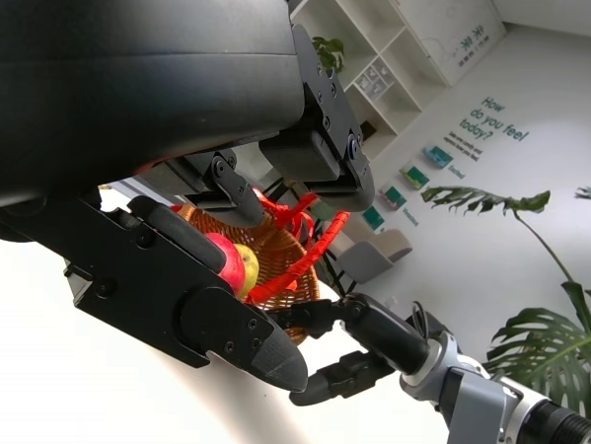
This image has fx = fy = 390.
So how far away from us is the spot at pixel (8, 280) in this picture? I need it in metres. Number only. 0.29
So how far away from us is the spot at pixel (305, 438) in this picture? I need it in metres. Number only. 0.40
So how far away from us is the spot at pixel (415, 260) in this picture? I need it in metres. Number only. 3.18
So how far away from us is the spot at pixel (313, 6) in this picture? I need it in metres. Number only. 3.57
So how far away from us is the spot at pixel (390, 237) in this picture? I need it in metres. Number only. 3.07
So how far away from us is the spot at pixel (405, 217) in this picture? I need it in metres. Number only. 3.47
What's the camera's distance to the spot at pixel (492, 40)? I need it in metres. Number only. 3.68
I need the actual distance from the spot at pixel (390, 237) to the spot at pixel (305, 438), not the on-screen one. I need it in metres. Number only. 2.77
